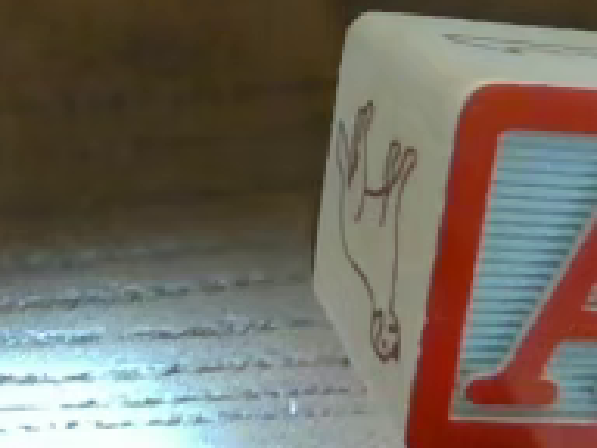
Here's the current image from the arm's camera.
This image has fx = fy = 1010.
From where the picture was taken, the point at x=172, y=129 is about 9.8 cm away.
In the depth comparison of the point at x=181, y=281 and the point at x=489, y=331, the closer one is the point at x=489, y=331.
The depth of the point at x=135, y=353 is 10.6 cm.
The photo places the point at x=116, y=424 at a depth of 10.8 cm.
The distance from the camera to the point at x=79, y=418 is 10.7 cm.
